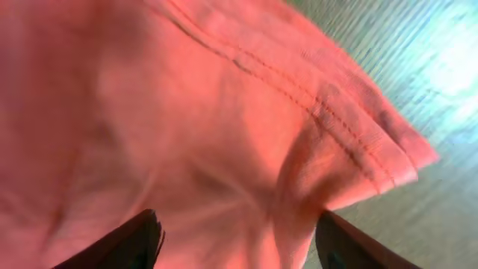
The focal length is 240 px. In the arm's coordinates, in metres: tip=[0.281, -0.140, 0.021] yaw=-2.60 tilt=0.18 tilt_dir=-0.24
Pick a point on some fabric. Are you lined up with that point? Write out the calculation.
Fabric: at (191, 110)
Spot straight below the gripper: (243, 187)
Error right in the image ≈ -0.025 m
Error up in the image ≈ 0.037 m
Image right, in the arm's axes = (cos(yaw), sin(yaw)) = (cos(-2.60), sin(-2.60)) = (-0.857, -0.516)
Image up, in the arm's axes = (-sin(yaw), cos(yaw)) = (0.516, -0.857)
Move = error right × image right + error up × image up = -0.025 × (-0.857, -0.516) + 0.037 × (0.516, -0.857) = (0.041, -0.019) m
New position = tip + move = (0.281, -0.140) + (0.041, -0.019) = (0.322, -0.159) m
Length of the move = √(0.041² + (-0.019)²) = 0.045 m
Lined up (within 0.02 m)? 0.045 ≥ 0.02, so no
